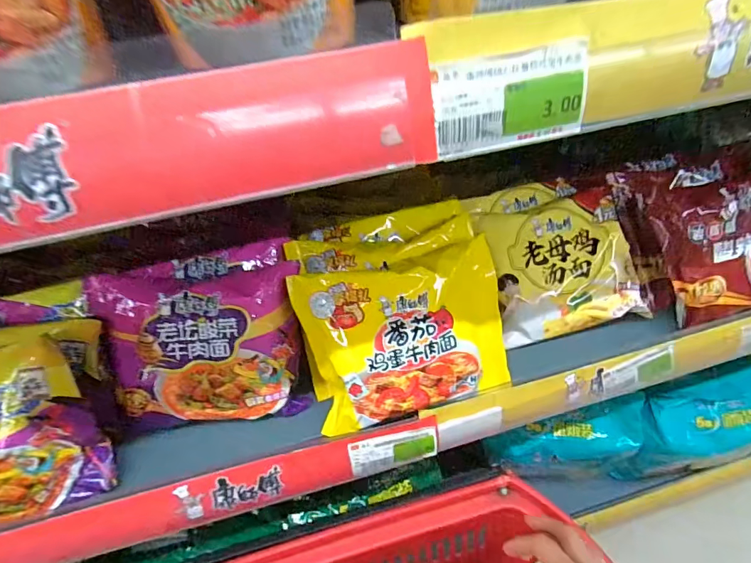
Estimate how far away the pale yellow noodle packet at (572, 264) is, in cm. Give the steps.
Endpoints: (497, 279), (630, 248)
Physical size ≈ 14.2 cm
Size in the image = √((630 - 497)² + (279 - 248)²) = 137 px
Focal length ≈ 400 px
Distance = focal length · physical size / size in the image = 400 · 14.2 / 137 = 41.5 cm
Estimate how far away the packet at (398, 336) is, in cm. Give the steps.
Endpoints: (311, 356), (499, 310)
Physical size ≈ 17.4 cm
Size in the image = √((499 - 311)² + (356 - 310)²) = 194 px
Distance = focal length · physical size / size in the image = 400 · 17.4 / 194 = 35.9 cm
